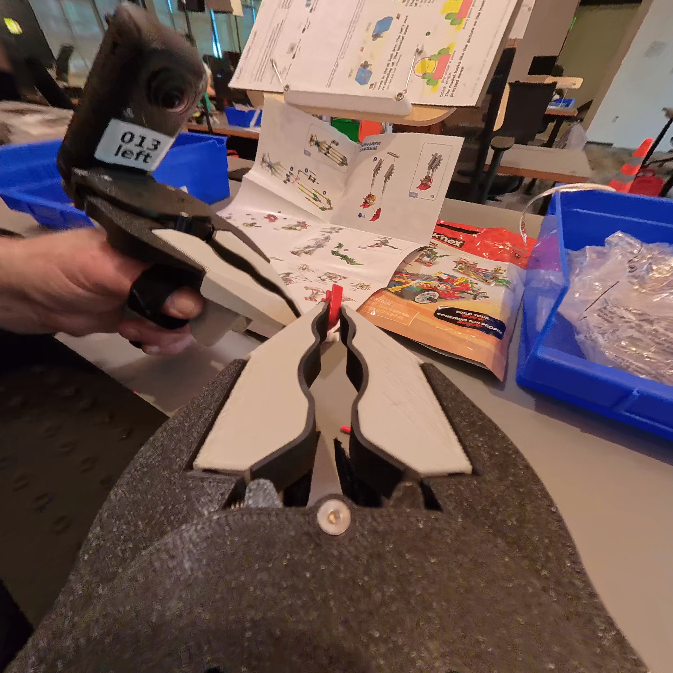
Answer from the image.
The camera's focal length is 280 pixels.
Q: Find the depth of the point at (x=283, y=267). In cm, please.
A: 35.8 centimetres
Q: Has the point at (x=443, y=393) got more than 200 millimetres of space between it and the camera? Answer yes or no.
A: No
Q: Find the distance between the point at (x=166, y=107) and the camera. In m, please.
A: 0.164 metres
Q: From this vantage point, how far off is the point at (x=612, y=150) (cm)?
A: 485.4 centimetres
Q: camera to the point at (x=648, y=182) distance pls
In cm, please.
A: 276.5 centimetres
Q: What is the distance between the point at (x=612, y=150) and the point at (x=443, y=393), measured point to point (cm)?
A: 743.6 centimetres
